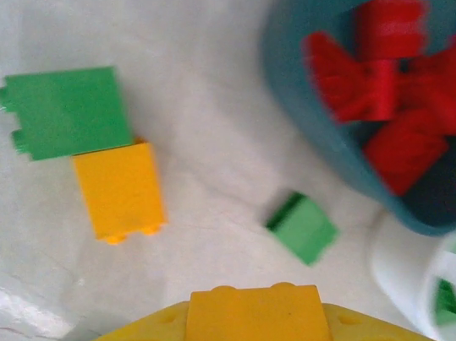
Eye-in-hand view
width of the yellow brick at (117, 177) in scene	3.0 centimetres
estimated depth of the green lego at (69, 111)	12.8 centimetres
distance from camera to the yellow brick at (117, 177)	14.1 centimetres
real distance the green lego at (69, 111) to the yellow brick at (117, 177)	3.1 centimetres
